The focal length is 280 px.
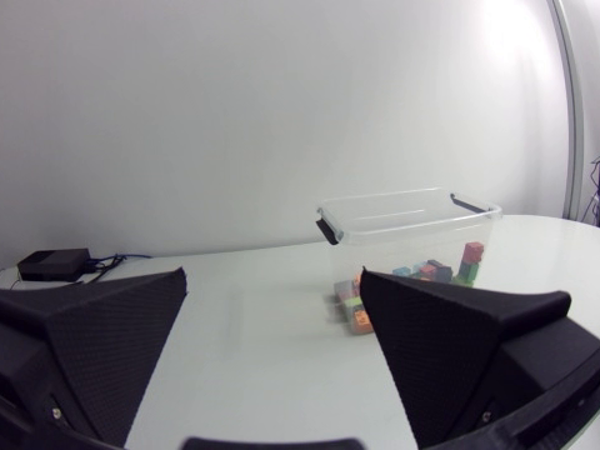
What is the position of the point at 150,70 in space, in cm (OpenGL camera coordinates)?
(-38.7, 40.4, -58.8)

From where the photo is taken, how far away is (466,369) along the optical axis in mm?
50

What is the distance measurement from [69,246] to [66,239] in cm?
2.6

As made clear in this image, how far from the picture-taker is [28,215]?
2.059ft

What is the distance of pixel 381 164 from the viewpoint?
772mm

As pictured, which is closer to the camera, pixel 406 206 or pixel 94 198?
pixel 406 206

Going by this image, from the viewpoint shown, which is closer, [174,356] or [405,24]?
[174,356]

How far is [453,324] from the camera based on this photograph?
0.06 metres

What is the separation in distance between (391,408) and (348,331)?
0.528 ft

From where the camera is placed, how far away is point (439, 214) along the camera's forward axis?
53.4 centimetres

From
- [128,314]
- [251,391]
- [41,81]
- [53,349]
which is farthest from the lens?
[41,81]

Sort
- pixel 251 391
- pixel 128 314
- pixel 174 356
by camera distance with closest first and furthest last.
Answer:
pixel 128 314, pixel 251 391, pixel 174 356

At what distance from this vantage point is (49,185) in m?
0.62

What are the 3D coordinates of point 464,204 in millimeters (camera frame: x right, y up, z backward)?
(312, 33, -471)

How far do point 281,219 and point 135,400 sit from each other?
0.71 meters

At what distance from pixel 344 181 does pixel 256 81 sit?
1.170 ft

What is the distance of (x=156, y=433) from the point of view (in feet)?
0.77

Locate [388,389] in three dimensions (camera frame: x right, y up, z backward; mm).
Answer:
(114, -207, -302)

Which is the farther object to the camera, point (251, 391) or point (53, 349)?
point (251, 391)

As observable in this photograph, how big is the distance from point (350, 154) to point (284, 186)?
0.664ft

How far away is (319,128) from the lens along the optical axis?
71.4 centimetres

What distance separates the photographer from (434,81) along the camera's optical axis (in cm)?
72.2

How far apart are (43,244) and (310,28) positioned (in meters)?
1.09
